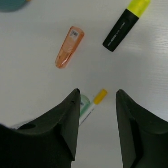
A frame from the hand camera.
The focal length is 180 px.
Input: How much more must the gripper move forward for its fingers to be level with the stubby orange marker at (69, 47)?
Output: Approximately 15.8 centimeters.
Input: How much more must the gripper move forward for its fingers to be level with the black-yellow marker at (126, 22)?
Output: Approximately 16.4 centimeters.
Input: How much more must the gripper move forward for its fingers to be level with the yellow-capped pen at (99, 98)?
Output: Approximately 9.3 centimeters.
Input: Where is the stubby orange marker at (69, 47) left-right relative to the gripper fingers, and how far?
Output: Left 5.3 centimeters.
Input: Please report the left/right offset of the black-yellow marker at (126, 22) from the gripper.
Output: Right 4.5 centimeters.
